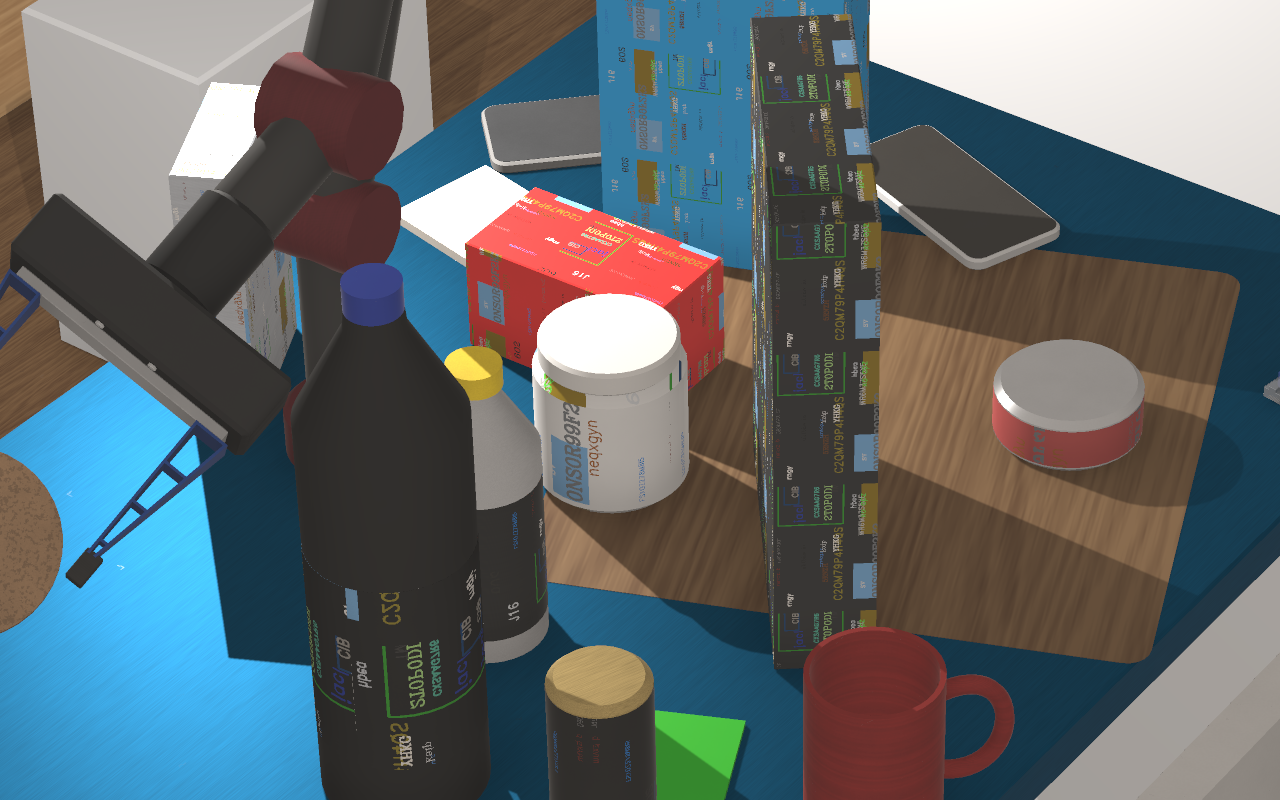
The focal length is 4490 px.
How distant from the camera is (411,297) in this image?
2.665m

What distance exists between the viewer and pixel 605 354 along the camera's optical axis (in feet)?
8.041

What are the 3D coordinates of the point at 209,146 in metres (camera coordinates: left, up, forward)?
(0.239, 0.141, 2.495)

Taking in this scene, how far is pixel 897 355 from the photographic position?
2.608m

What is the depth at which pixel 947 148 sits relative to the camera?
9.072ft

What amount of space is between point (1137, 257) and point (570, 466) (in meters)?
0.412

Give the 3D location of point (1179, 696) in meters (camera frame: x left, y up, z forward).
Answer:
(-0.389, -0.214, 3.244)

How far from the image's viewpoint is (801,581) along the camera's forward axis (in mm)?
2348

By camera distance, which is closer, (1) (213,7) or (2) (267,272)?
(2) (267,272)

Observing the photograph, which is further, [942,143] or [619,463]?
[942,143]

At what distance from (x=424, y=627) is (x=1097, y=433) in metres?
0.468

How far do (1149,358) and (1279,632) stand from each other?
599mm

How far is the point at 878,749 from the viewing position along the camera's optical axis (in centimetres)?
222.1

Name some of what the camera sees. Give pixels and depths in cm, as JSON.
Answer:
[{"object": "jar", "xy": [611, 403], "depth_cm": 244.5}, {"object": "box", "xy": [584, 261], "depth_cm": 256.4}]

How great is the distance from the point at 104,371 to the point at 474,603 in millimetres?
453

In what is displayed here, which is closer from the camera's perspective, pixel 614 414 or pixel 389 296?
pixel 389 296

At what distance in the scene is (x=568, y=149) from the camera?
2774 millimetres

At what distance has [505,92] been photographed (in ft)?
9.326
